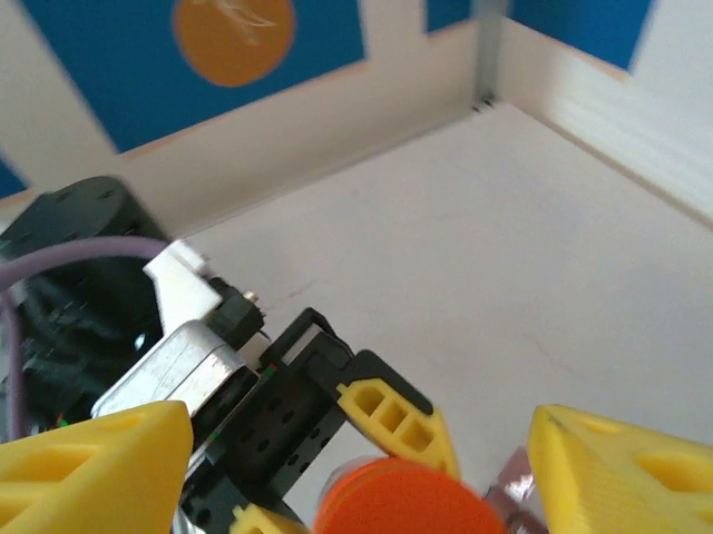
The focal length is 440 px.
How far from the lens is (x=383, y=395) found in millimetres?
180

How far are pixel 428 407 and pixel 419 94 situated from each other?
2.422ft

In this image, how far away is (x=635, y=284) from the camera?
1.710 feet

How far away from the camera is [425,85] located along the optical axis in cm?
79.8

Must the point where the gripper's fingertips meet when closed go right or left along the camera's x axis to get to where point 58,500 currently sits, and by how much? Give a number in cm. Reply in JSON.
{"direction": "left", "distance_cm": 4.0}

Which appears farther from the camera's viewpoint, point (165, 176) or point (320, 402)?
point (165, 176)

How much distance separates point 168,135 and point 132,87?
82mm

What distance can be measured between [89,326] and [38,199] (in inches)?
2.57

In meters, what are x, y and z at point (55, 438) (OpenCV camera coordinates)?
(-0.050, 0.029, 0.073)

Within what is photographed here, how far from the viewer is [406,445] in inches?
6.81

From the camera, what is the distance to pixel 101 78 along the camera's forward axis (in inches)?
21.86

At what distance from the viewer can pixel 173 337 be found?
131 millimetres

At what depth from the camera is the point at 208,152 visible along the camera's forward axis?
692mm

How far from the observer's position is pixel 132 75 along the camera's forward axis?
56.8cm

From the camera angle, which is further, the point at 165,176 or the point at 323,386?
the point at 165,176

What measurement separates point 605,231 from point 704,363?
0.197 m

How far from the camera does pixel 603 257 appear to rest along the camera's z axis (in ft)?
1.814

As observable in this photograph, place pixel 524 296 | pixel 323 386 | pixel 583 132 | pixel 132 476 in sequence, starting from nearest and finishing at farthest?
pixel 132 476, pixel 323 386, pixel 524 296, pixel 583 132

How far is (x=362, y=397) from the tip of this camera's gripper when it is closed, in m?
0.089

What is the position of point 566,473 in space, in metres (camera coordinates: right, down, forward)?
(0.038, 0.037, 0.079)

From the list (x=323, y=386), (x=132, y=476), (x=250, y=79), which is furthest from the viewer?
(x=250, y=79)

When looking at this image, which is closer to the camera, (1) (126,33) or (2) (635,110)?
(1) (126,33)

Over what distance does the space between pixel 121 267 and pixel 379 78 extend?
65.5cm

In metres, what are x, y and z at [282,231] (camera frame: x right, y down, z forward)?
(-0.109, -0.053, 0.665)

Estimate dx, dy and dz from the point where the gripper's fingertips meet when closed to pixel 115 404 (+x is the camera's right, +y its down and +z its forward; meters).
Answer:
(-0.069, 0.006, 0.030)

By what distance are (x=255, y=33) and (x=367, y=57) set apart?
18.8cm

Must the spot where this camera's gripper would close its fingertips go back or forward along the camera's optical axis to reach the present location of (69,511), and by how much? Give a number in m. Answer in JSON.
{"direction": "back", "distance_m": 0.037}
